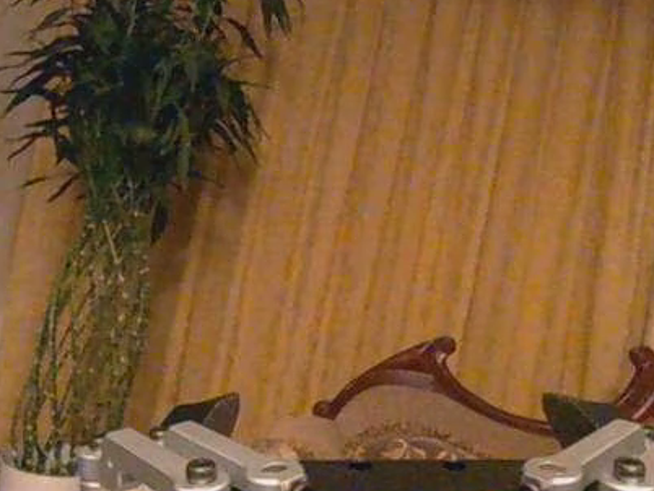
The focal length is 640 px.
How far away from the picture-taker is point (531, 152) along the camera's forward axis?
2.36 meters

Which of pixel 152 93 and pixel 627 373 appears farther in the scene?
pixel 627 373

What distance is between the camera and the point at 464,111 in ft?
7.91

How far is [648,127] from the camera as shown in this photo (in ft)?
7.47

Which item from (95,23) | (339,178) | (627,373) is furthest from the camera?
(339,178)

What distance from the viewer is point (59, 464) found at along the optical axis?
1886 millimetres

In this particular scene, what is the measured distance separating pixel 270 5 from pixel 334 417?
4.422 feet

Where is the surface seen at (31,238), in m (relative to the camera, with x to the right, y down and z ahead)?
(-1.197, -0.029, 2.658)

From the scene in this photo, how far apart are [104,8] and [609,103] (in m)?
1.74

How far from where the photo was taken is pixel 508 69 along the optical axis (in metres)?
2.40

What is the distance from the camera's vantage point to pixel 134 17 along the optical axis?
5.967ft

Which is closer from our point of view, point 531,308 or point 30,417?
point 30,417

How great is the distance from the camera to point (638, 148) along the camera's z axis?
7.466 ft

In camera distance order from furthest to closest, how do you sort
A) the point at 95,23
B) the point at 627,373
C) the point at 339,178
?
the point at 339,178, the point at 627,373, the point at 95,23

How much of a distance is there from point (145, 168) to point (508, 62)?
1395 mm

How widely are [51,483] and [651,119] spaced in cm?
229.3

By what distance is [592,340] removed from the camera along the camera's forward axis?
7.396 feet

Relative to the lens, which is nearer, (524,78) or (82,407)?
(82,407)

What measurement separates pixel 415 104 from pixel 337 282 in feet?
2.44

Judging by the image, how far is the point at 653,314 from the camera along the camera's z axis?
222.2cm

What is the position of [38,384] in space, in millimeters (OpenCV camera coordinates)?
(-826, 400, 1865)

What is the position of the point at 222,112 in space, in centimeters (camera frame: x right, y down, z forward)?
(-33.0, -42.1, 206.1)

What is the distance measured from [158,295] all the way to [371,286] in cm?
84.3
